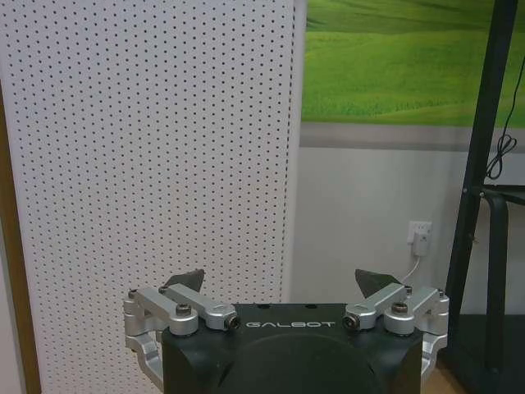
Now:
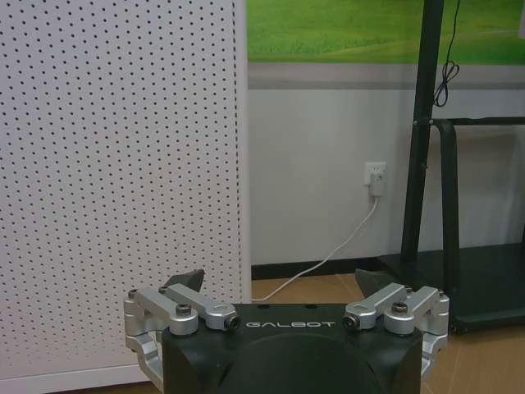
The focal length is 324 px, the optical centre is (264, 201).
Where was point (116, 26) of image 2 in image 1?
[186, 134]
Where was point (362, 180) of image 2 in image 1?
[405, 238]
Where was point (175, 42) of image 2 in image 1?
[236, 148]
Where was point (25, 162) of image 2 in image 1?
[102, 243]
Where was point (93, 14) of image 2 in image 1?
[168, 124]
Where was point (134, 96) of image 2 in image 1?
[197, 193]
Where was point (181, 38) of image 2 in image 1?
[241, 146]
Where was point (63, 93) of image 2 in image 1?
[138, 189]
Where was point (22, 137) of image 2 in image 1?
[102, 222]
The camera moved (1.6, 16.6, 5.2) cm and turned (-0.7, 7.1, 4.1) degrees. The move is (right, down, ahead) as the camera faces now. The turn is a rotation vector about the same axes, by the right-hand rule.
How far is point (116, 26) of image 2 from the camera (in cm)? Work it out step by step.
Match in image 1: (186, 134)
Lens distortion: small
Corrected for the turn = (186, 134) rotated by (0.7, -7.1, -4.1) degrees = (137, 135)
Parallax in y = 135 - 26 = 109 px
Pixels from centre = 135 - 201 = -66 px
Depth = (focal length * move down - pixels from centre * move ahead) / parallax = (324 * 16.6 - (-66) * 5.2) / 109 = (5378.4 - (-343.2)) / 109 = 5721.6 / 109 = 52.5 cm
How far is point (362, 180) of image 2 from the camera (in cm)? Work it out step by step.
Match in image 1: (405, 238)
Lens distortion: small
Corrected for the turn = (405, 238) rotated by (0.7, -7.1, -4.1) degrees = (361, 224)
Parallax in y = 224 - 180 = 44 px
Pixels from centre = 224 - 201 = 23 px
Depth = (focal length * move down - pixels from centre * move ahead) / parallax = (324 * 16.6 - 23 * 5.2) / 44 = (5378.4 - 119.6) / 44 = 5258.8 / 44 = 119.5 cm
